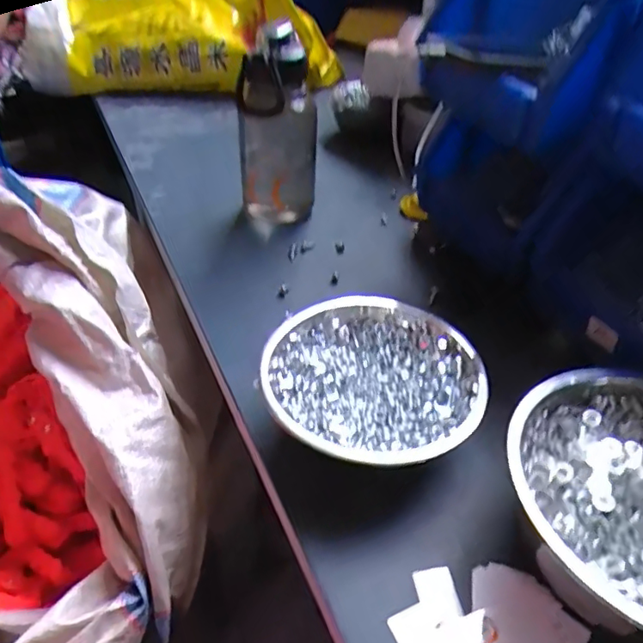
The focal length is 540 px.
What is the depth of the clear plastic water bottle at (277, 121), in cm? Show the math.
Endpoints: (273, 20), (285, 223)
Actual size ≈ 25.0 cm
Apparent size = sqrt((285 - 273)^2 + (223 - 20)^2) = 203 px
Distance = focal length * actual size / apparent size = 540 * 25.0 / 203 = 66.5 cm
